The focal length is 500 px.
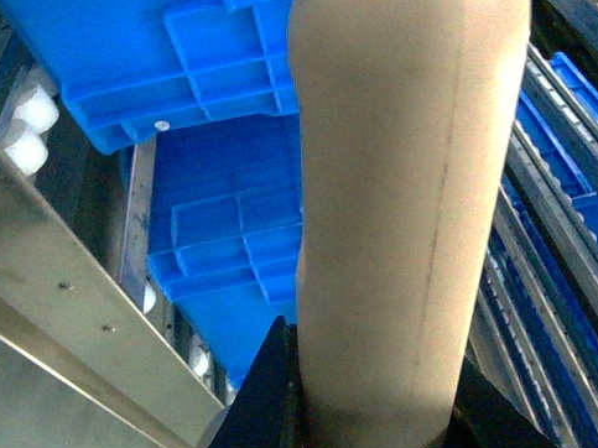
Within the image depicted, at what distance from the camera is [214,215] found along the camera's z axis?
0.405 m

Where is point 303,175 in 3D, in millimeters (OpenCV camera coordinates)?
(1, -6, 65)

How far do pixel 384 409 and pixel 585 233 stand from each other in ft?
2.484

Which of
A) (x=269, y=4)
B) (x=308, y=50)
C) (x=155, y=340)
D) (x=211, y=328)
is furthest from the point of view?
(x=211, y=328)

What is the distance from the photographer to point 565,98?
70.4 cm

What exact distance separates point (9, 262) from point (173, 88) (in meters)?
0.138

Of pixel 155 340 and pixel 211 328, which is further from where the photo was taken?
pixel 211 328

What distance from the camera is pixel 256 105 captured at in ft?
1.105

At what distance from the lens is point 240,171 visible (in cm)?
42.6

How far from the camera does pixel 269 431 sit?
66 millimetres

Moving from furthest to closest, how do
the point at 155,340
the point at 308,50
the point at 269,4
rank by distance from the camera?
the point at 155,340
the point at 269,4
the point at 308,50

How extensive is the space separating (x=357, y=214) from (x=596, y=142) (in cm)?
68.8

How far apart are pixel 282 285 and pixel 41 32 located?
0.256 m

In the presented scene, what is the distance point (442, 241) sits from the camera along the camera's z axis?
0.061 m

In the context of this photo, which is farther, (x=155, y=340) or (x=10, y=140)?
(x=155, y=340)

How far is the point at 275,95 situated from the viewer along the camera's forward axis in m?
0.319

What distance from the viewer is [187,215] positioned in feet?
1.337

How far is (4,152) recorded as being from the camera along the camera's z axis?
21.3cm

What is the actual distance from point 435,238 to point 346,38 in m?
0.025

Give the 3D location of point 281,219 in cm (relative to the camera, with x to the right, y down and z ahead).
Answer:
(-1.4, -0.4, 39.4)

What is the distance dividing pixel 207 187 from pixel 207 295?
0.305 ft

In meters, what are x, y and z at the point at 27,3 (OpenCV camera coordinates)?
(-0.144, -0.117, 0.263)

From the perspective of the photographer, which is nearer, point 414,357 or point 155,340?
point 414,357
